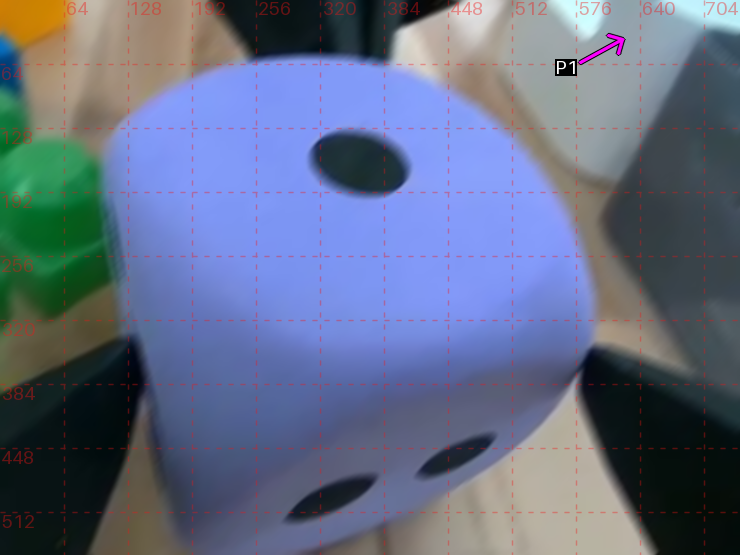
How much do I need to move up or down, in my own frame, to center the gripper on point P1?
The up/down offset of point P1 from the tool axis, in the tool frame, is 5.6 cm up.
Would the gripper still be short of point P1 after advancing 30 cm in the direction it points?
no
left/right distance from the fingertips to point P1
The side-to-side move that centers the gripper on point P1 is 11.9 cm to the right.
